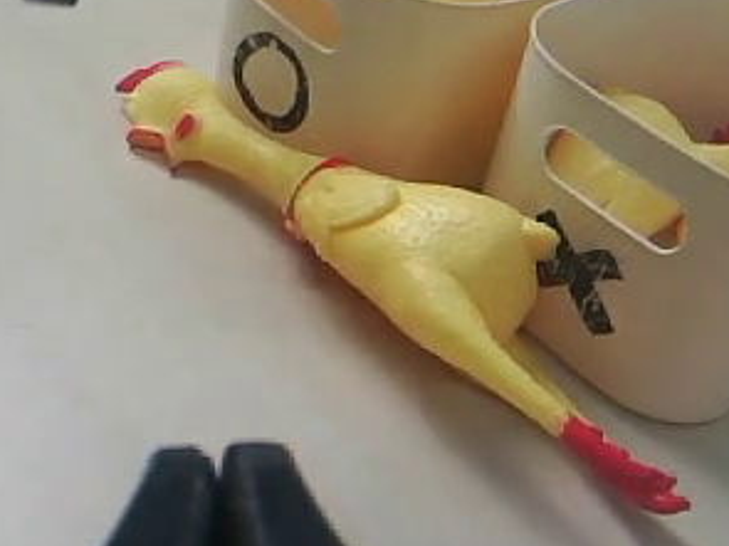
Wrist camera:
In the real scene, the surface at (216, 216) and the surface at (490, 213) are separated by 0.16 meters, point to point.
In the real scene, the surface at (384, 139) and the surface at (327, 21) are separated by 0.07 meters, point to point.
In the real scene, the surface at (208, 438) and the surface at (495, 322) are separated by 0.14 meters, point to point.
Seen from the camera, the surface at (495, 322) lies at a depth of 0.56 meters.
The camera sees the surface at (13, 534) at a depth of 0.46 meters.
